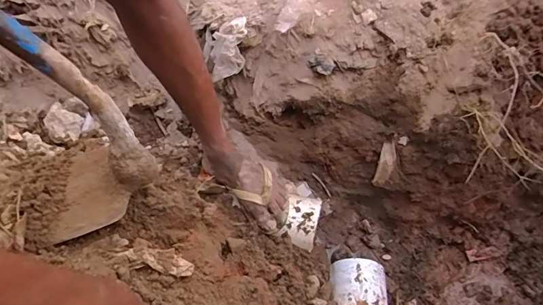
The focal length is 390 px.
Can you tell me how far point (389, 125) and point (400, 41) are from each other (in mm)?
172

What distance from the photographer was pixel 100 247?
1.951 ft

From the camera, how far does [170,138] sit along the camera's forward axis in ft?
2.85

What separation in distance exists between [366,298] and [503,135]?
16.01 inches

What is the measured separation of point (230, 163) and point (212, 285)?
0.796 ft

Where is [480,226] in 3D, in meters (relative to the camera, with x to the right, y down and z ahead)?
(0.468, 0.165, 0.876)

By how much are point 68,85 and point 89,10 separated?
0.43 meters

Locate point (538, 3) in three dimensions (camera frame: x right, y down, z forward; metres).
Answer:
(0.505, -0.282, 0.740)

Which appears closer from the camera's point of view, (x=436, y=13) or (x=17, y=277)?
(x=17, y=277)

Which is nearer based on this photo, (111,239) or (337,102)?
(111,239)

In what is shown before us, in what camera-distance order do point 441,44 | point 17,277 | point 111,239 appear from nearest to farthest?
point 17,277, point 111,239, point 441,44

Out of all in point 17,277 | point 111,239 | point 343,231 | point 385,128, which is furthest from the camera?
point 343,231

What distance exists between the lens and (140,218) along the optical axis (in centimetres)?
64.5

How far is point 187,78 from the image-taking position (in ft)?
2.21

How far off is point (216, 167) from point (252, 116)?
142 millimetres

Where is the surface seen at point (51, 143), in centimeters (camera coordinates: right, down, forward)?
(-44.8, -1.9, 79.8)

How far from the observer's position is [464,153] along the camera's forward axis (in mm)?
767

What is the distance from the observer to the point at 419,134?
0.79 meters

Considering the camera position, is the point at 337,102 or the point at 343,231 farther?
the point at 343,231

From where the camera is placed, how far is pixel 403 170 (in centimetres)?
84.4

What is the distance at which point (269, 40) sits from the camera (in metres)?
0.78

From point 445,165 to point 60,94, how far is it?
83.3 centimetres

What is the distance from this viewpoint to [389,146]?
83.3 centimetres
